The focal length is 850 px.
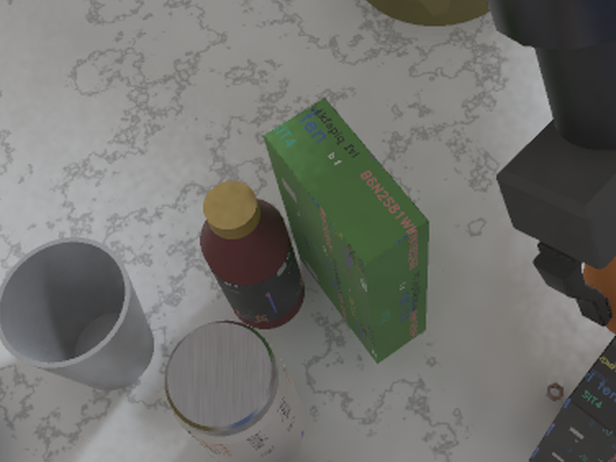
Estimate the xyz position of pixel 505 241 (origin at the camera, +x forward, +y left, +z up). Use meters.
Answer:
(0.590, -0.137, -0.007)

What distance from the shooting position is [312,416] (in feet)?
1.820

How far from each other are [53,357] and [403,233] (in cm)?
25.8

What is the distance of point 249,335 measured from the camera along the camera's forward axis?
0.455 meters

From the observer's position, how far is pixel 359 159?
43.7cm

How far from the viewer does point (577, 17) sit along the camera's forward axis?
1.026ft

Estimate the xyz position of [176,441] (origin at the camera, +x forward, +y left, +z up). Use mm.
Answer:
(558, 84, -134)

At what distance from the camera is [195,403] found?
442 mm

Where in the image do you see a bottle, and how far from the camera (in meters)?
(251, 256), 0.489 meters

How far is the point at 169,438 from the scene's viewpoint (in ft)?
1.836

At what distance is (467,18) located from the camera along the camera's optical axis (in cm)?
66.6

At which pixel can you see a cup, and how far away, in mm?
[74, 315], 578 mm

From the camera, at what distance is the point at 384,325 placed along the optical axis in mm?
506
